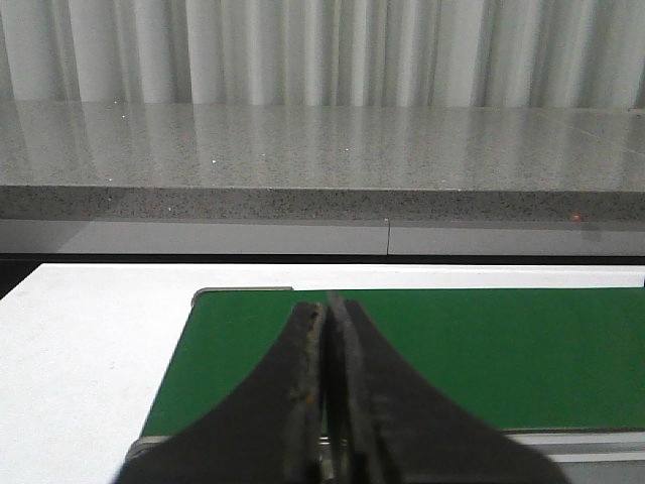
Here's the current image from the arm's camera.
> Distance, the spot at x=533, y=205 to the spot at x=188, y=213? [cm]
40.0
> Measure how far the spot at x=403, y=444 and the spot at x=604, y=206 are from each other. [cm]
60.6
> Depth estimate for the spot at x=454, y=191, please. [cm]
56.6
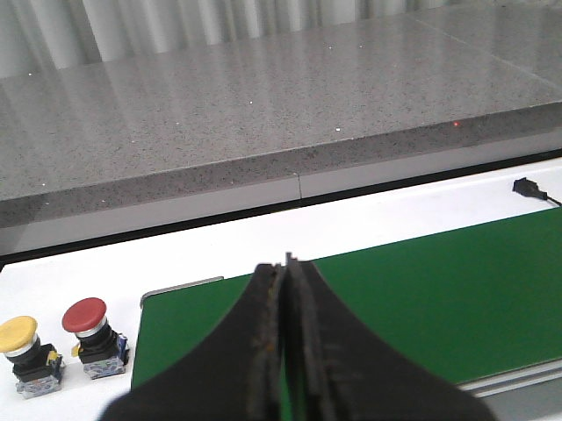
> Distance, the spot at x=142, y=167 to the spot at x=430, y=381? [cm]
54.7
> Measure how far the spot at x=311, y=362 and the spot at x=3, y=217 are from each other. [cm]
60.3
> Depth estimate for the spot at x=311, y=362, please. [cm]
7.0
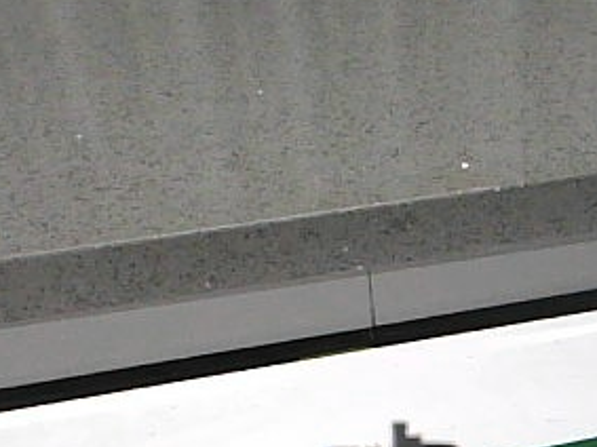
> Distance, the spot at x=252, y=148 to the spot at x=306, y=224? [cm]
9.8
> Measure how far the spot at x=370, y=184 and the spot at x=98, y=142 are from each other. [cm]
19.3
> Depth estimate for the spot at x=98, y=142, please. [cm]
67.6
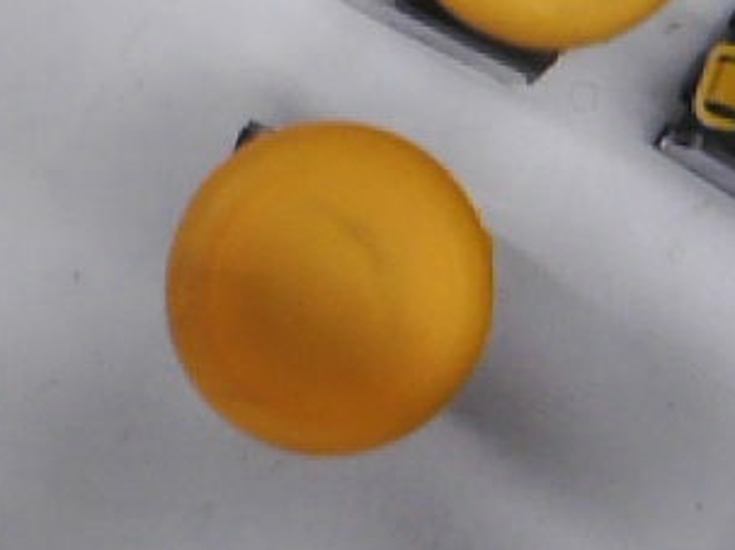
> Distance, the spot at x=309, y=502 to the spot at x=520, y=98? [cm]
8.2
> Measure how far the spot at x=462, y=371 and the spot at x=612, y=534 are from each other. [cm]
9.3
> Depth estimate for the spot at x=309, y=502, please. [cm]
21.7
